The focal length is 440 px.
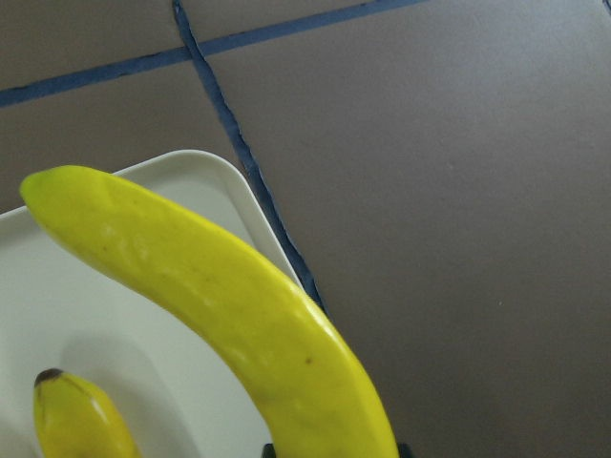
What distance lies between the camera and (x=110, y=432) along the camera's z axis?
0.202 metres

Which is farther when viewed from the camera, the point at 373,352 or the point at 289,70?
the point at 289,70

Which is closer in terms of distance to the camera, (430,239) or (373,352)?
(373,352)

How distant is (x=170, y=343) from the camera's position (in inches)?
9.59

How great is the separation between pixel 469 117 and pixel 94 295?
289mm

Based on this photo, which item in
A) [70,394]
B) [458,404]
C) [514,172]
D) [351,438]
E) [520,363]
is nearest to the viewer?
[351,438]

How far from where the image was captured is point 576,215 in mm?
356

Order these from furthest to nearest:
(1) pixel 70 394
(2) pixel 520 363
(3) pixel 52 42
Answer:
(2) pixel 520 363 → (3) pixel 52 42 → (1) pixel 70 394

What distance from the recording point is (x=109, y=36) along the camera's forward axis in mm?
271

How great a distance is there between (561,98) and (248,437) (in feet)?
1.196

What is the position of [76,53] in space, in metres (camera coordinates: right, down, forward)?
(-0.136, -0.106, 0.263)

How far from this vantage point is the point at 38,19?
0.854 feet

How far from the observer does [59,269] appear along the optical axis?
235 mm

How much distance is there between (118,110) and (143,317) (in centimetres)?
12.3

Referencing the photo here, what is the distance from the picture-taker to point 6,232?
22.8 cm

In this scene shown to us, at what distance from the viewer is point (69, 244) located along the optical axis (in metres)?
0.143

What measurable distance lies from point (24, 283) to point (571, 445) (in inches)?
14.26

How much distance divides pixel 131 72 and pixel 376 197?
17.5 cm

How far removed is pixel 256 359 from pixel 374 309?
163mm

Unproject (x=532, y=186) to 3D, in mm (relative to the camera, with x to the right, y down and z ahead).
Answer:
(178, -35, 348)

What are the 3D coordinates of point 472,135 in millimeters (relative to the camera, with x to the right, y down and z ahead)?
(127, -73, 341)

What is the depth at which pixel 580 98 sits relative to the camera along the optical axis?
387 mm

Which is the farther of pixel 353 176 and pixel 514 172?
pixel 514 172
